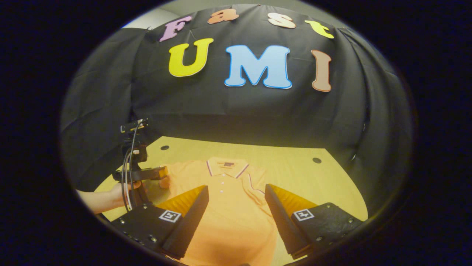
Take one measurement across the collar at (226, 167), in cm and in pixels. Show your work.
Real span ≈ 14.9 cm
Edges: (207, 166), (245, 169)
Apparent span = √((245 - 207)² + (169 - 166)²) = 38 px
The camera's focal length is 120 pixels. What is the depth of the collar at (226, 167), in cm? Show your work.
Depth = focal length × real span / apparent span = 120 × 14.9 / 38 = 47.1 cm
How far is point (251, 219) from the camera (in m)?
0.25
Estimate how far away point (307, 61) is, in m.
0.44
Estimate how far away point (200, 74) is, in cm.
56.2
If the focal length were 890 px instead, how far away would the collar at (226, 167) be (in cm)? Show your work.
Depth = focal length × real span / apparent span = 890 × 14.9 / 38 = 349.0 cm
